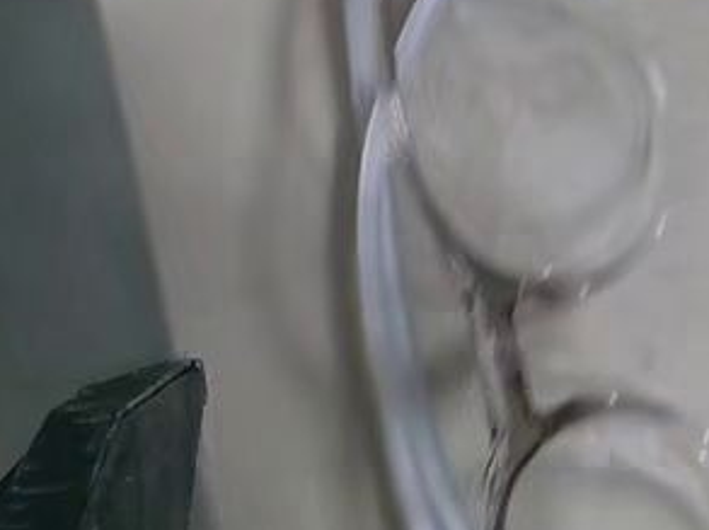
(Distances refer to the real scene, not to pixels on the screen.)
The segment joining the spot at pixel (296,446) and the spot at pixel (369,245) has a length of 2.9 cm.
Relative to the camera, the spot at pixel (429,308) sits at a depth of 12.3 cm.
The scene depth at the spot at pixel (163,37) is 13.8 cm.
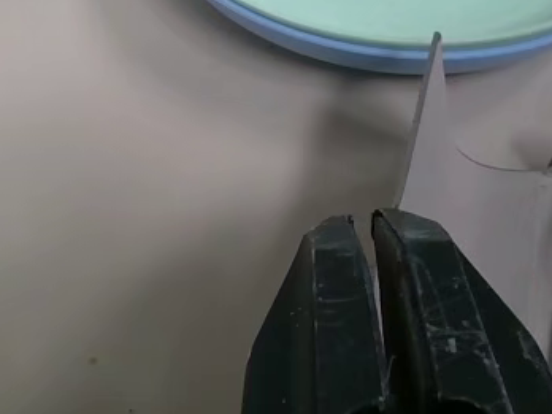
The segment joining the spot at pixel (76,167) and the spot at pixel (118,235) has a length of 2.8 cm.
Relative to the camera, the light blue plate near (273,26) sits at a depth of 18.6 cm.
The scene depth at the spot at pixel (302,205) is 18.4 cm.
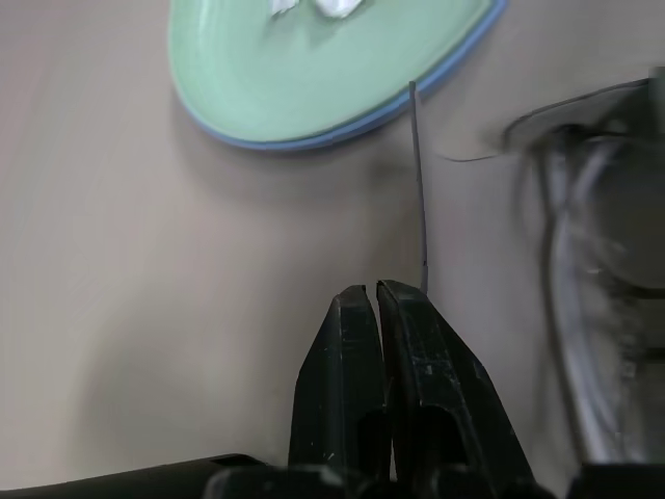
The segment joining the mint green plate near (313,73) and the light blue plate near (343,127) has a length of 4.3 cm.
Relative to the camera, the mint green plate near (313,73) sits at a depth of 18.8 cm.
The scene depth at the light blue plate near (343,127) is 16.4 cm.
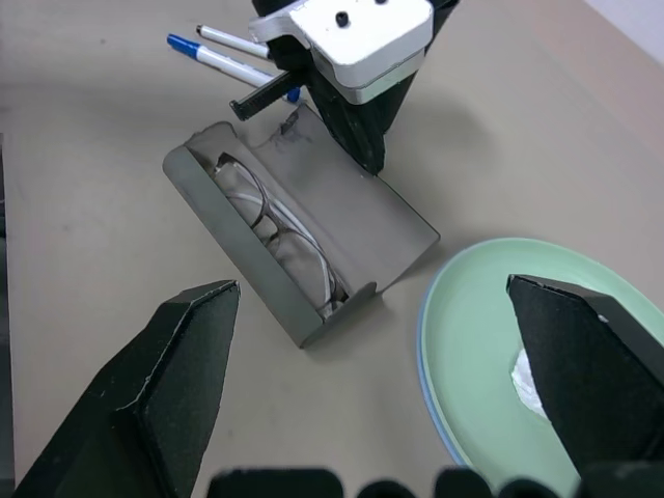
The segment joining the spot at pixel (236,209) and the open case near (311,243) has a length of 5.3 cm.
Relative to the camera, the spot at pixel (457,94) sits at a depth of 39.3 cm.
The scene depth at the spot at pixel (298,111) is 30.0 cm.
